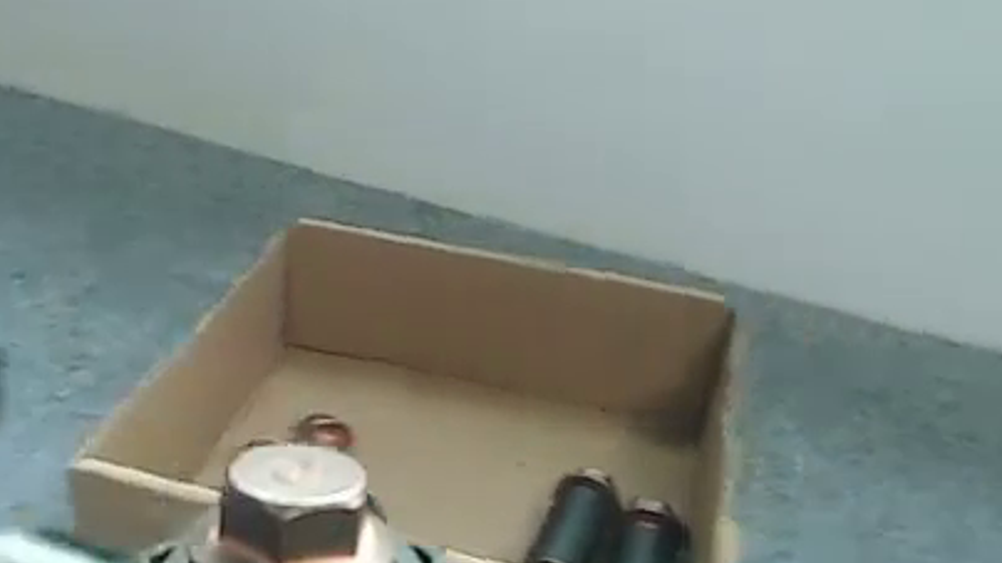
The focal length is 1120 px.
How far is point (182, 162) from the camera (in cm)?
57.1
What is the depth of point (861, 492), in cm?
36.3
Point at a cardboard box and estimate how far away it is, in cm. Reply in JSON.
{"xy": [484, 373], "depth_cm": 39.0}
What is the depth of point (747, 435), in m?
0.389
